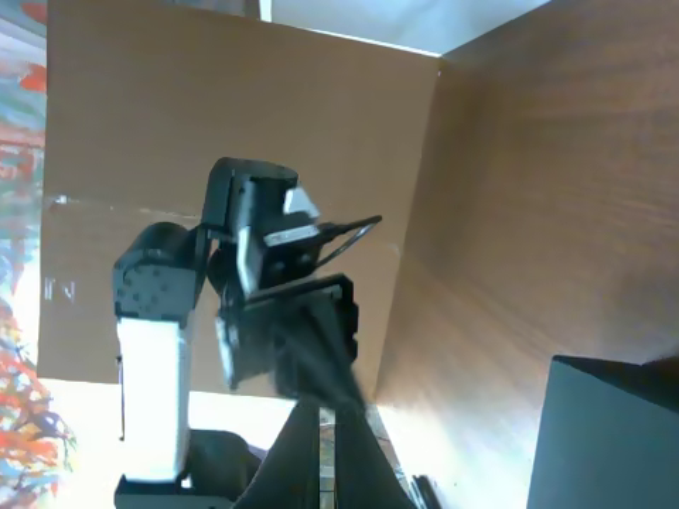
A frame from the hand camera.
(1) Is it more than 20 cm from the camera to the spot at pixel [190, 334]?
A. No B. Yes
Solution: B
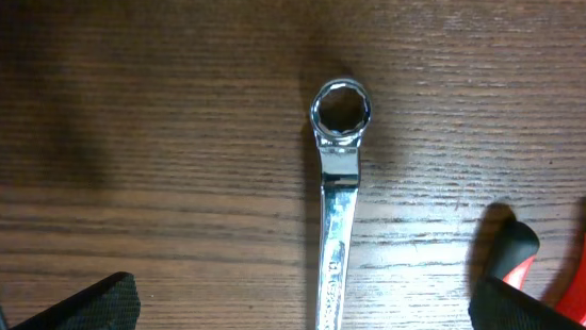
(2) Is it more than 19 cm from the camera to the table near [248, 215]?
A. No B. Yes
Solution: A
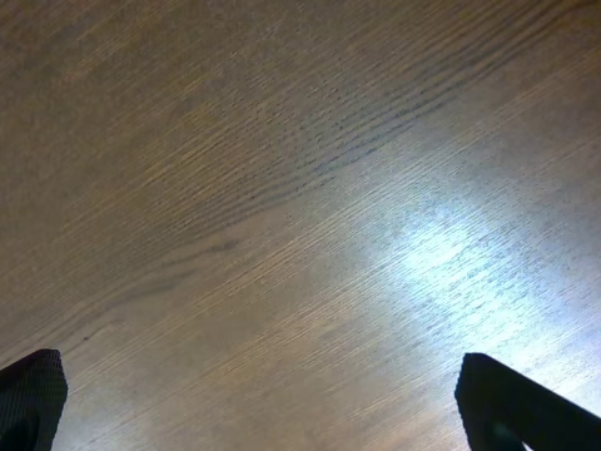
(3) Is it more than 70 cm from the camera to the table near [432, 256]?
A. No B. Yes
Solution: A
